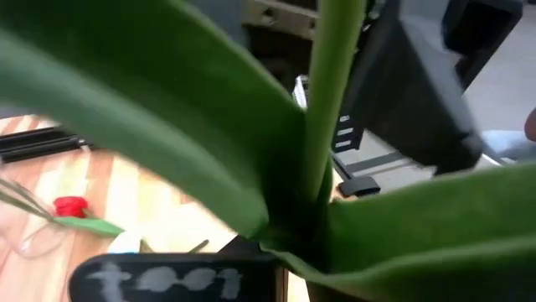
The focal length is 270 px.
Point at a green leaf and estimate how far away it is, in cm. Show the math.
Location: (99, 226)
Endpoints: (59, 217), (122, 232)
Span in pixels = √((122 - 59)² + (232 - 217)²) = 65 px
Actual span ≈ 8.9 cm
Distance from the camera = focal length · actual span / span in pixels = 270 · 8.9 / 65 = 37.0 cm
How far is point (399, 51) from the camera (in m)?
0.08
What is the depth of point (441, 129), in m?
0.06
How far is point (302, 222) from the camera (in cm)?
7.8
